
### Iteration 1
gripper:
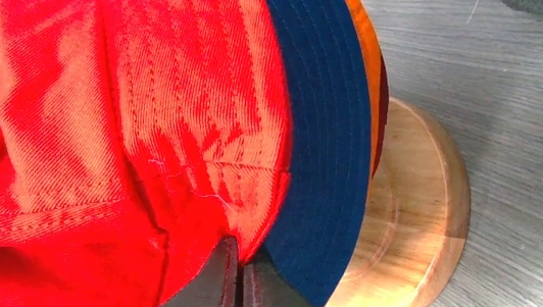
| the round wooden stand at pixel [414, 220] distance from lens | 24.1cm. |
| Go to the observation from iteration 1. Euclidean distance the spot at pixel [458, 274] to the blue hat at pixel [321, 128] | 15.9cm. |

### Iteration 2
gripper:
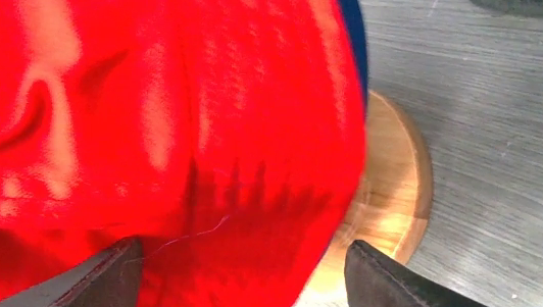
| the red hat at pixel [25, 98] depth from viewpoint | 12.6cm. |
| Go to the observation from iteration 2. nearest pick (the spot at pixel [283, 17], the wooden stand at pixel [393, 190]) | The spot at pixel [283, 17]. |
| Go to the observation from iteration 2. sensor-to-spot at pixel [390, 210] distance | 27.3cm. |
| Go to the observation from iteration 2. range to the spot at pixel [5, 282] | 13.7cm. |
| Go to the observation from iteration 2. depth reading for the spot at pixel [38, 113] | 12.7cm. |
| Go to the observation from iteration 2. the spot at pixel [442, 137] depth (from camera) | 27.9cm. |
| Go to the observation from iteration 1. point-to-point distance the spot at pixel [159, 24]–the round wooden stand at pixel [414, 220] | 17.4cm. |
